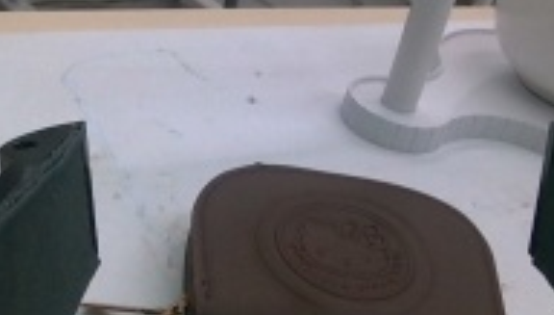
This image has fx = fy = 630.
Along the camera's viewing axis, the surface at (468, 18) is 56.8 centimeters out.
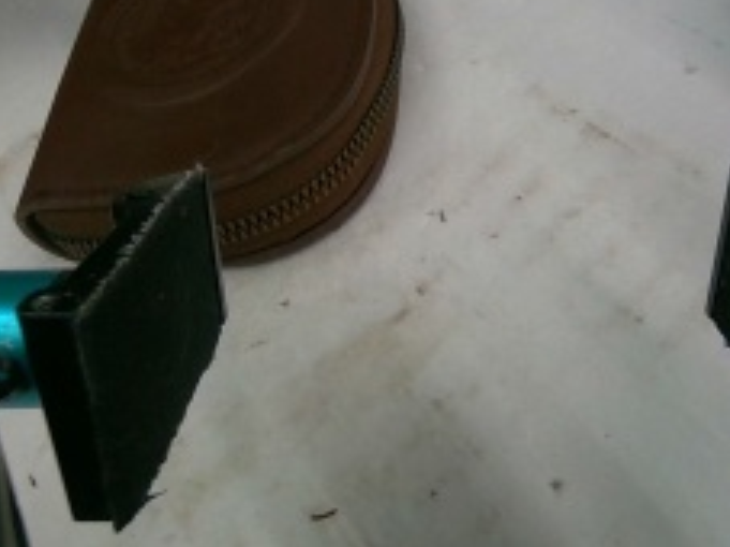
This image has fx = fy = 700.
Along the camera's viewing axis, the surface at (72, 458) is 7.7 centimeters out.
